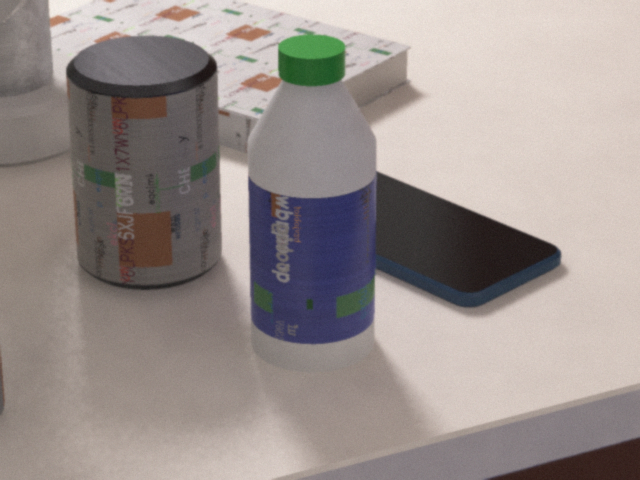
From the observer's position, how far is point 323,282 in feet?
3.082

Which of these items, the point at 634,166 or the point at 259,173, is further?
the point at 634,166

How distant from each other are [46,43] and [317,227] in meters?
0.310

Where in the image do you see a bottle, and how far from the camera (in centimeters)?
(312, 215), 92.4 centimeters

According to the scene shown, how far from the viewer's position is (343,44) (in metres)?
0.921

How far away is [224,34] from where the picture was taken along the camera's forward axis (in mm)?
1286

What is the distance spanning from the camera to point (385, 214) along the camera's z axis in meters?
1.091

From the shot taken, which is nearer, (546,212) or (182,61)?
(182,61)

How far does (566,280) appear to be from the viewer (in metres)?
1.042

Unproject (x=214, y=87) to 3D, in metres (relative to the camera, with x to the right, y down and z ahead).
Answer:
(-0.051, -0.074, 1.010)

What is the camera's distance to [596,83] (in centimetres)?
127.4

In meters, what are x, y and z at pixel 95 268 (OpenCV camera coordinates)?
(-0.112, 0.014, 1.034)

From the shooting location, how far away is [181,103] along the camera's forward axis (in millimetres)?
991

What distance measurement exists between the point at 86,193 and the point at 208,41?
10.99 inches

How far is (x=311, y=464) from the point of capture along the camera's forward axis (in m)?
0.890

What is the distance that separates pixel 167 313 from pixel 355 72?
0.898ft

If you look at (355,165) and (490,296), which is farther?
(490,296)

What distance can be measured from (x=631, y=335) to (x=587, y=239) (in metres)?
0.103
